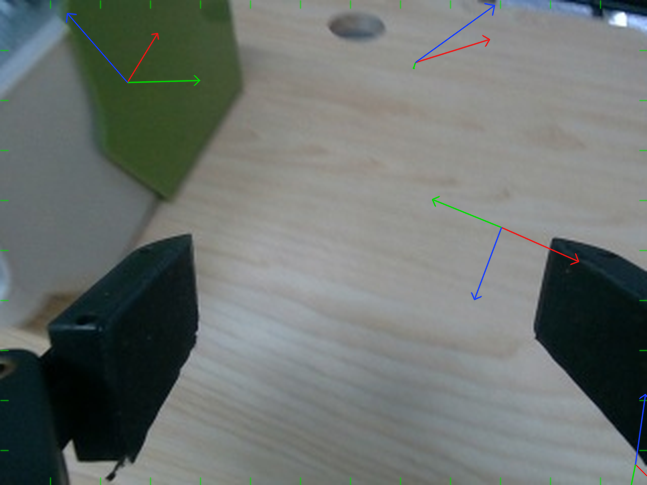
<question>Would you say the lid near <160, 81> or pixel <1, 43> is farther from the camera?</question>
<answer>the lid near <160, 81></answer>
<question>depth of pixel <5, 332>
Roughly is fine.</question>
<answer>0.21 m</answer>
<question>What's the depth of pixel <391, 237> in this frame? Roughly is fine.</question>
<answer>0.25 m</answer>
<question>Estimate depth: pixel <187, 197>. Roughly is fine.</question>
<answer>0.26 m</answer>
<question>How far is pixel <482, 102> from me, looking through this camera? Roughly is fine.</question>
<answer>0.32 m</answer>
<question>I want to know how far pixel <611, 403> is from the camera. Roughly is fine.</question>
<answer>0.07 m</answer>
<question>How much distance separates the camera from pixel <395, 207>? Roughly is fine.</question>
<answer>0.26 m</answer>
